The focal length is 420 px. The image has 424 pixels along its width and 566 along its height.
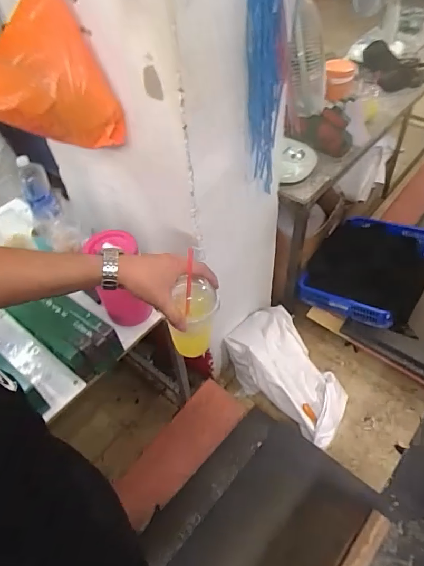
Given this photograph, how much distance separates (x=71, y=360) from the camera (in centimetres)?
105.7

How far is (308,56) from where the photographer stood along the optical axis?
5.855 ft

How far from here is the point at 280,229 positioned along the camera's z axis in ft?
5.94

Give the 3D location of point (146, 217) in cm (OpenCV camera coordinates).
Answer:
(-21.5, -21.7, 139.0)

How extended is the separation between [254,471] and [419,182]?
2.00m

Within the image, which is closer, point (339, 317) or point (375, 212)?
point (339, 317)

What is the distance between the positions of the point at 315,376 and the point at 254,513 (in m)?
0.56

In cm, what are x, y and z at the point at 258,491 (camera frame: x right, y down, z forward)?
(17.3, 76.9, 155.8)

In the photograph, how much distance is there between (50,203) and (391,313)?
1.39m

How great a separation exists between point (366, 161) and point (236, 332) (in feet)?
3.26

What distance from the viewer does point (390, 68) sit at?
2.12 metres

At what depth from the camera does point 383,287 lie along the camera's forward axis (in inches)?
74.98

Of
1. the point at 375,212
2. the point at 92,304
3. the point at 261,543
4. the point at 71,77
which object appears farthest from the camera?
the point at 375,212

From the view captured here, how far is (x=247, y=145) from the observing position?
1.30m

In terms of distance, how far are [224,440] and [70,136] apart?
3.992 feet

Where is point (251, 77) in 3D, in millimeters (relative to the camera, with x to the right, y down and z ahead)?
(107, -558, 1146)

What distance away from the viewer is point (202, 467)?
1584mm

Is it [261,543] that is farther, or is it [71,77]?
[261,543]

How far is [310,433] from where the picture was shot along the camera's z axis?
1588mm

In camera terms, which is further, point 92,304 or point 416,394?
point 416,394

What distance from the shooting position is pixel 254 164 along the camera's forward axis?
52.75 inches

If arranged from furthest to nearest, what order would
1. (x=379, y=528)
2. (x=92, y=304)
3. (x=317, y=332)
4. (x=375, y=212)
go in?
(x=375, y=212)
(x=317, y=332)
(x=92, y=304)
(x=379, y=528)

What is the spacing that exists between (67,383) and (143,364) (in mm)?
890
